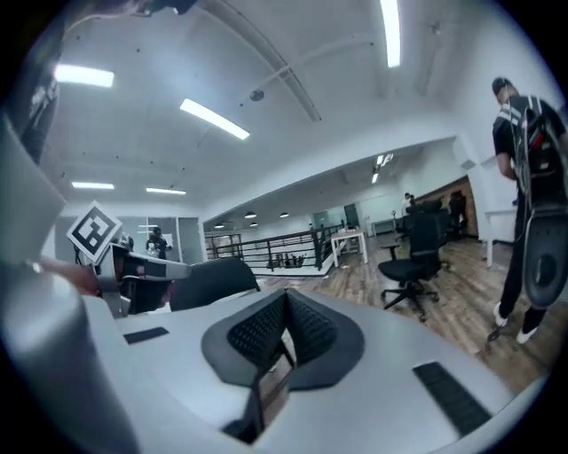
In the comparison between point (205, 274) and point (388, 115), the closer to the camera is point (205, 274).
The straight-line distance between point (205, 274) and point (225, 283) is 0.1 m.
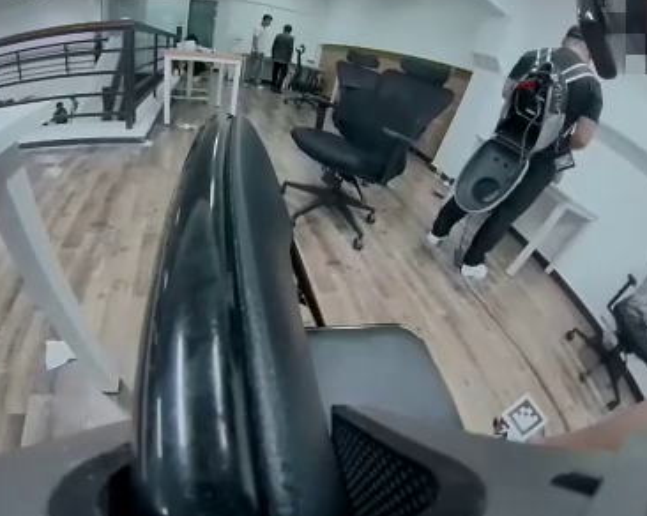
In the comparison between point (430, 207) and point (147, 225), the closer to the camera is point (147, 225).
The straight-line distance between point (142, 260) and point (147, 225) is 0.3 m.
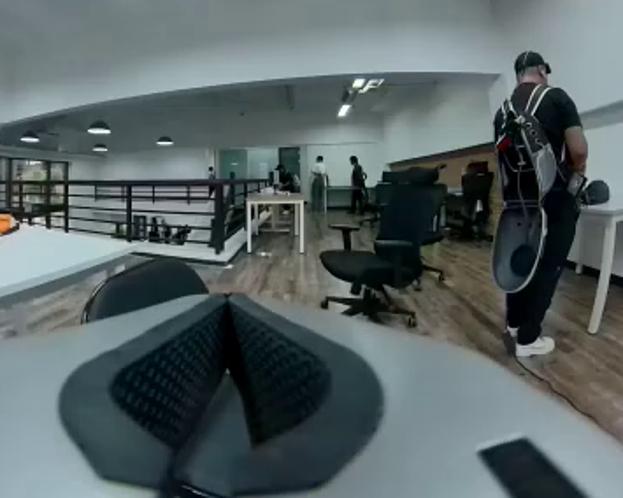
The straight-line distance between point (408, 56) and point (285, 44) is 1.5 m.
